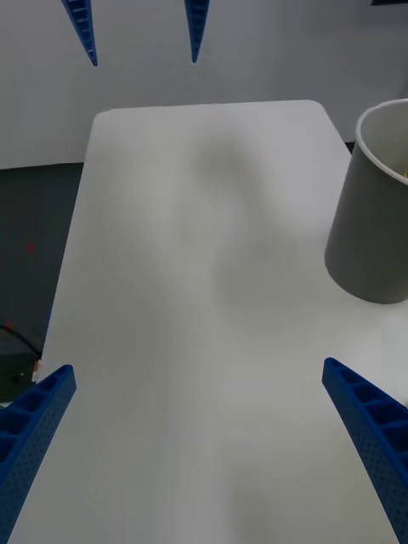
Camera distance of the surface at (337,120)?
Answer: roughly 1846 millimeters
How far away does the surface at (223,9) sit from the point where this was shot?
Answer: roughly 1377 millimeters
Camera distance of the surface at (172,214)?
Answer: roughly 639 millimeters
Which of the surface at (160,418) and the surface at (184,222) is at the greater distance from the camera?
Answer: the surface at (184,222)
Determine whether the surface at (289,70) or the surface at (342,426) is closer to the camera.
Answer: the surface at (342,426)
